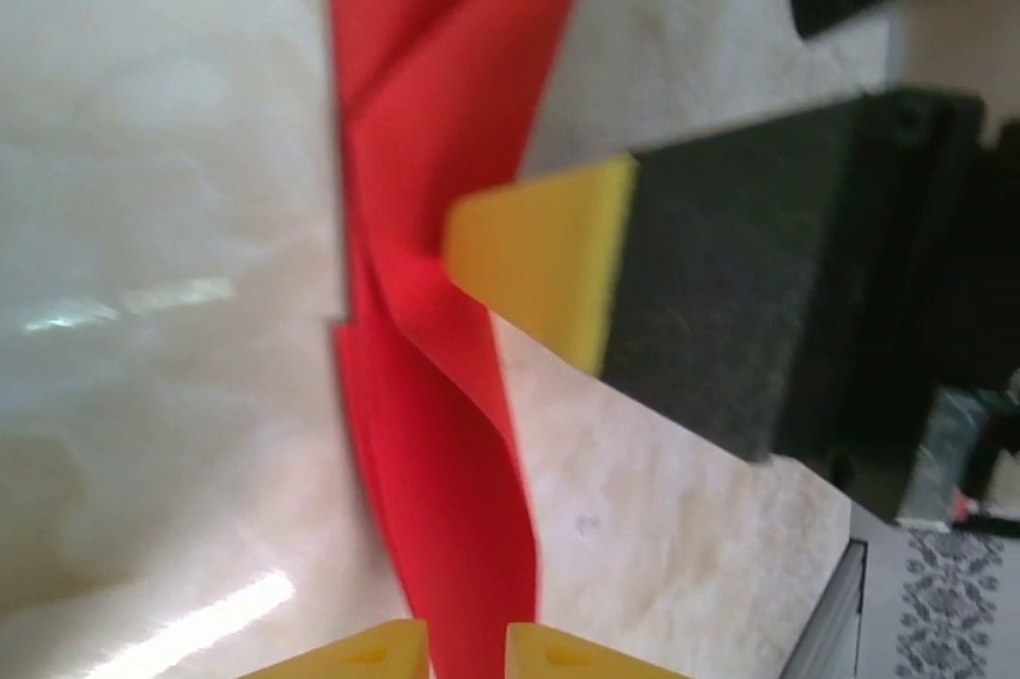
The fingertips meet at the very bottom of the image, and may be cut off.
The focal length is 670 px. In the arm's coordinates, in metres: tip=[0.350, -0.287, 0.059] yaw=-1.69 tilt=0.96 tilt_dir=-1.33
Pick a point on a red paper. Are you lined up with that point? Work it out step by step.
Red paper: pixel (442, 70)
Spot straight below the gripper: (273, 575)
Offset right in the image ~ 0.039 m
Offset up in the image ~ 0.093 m
Image right, in the arm's axes = (cos(yaw), sin(yaw)) = (cos(-1.69), sin(-1.69)) = (-0.119, -0.993)
Image up, in the arm's axes = (-sin(yaw), cos(yaw)) = (0.993, -0.119)
Move = offset right * image right + offset up * image up = 0.039 * (-0.119, -0.993) + 0.093 * (0.993, -0.119) = (0.088, -0.050) m
Target = tip + move = (0.350, -0.287) + (0.088, -0.050) = (0.438, -0.337) m
Distance to move = sqrt(0.088**2 + (-0.050)**2) = 0.101 m
Lined up (within 0.02 m)? 0.101 >= 0.02, so no
